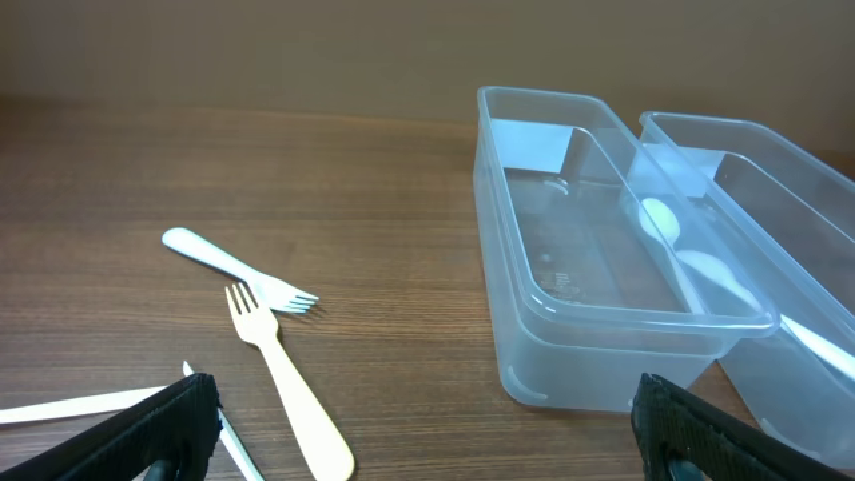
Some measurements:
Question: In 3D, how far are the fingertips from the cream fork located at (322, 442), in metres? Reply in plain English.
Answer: From the fingertips, the distance to the cream fork located at (322, 442) comes to 0.17 m.

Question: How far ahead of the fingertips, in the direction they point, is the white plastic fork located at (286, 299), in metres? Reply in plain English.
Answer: The gripper's remaining advance to be level with the white plastic fork located at (286, 299) is 0.20 m.

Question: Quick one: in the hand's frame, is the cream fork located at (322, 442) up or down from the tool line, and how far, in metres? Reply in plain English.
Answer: The TCP, moving up or down in the gripper's frame to center on the cream fork located at (322, 442), needs to go 0.13 m down.

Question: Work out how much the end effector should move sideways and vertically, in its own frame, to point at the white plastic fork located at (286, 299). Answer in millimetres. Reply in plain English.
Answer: In the gripper frame, pointing the fingers straight at the white plastic fork located at (286, 299) calls for a shift of 104 mm to the left and 107 mm down.

